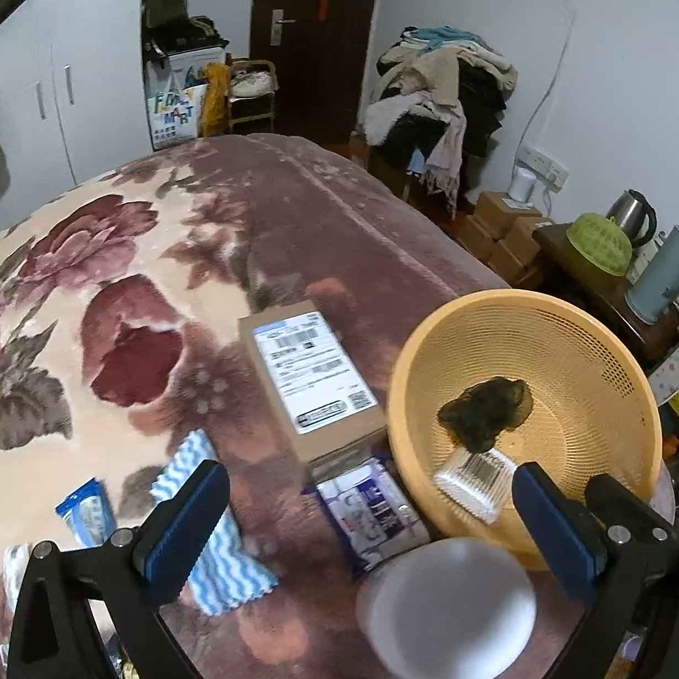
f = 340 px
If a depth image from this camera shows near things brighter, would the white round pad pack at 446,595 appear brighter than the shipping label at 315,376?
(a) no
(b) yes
b

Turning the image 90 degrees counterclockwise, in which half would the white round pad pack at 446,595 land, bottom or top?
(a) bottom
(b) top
b

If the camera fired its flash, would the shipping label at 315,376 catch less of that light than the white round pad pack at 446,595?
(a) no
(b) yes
b

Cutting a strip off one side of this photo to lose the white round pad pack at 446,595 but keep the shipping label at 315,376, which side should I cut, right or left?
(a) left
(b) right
b

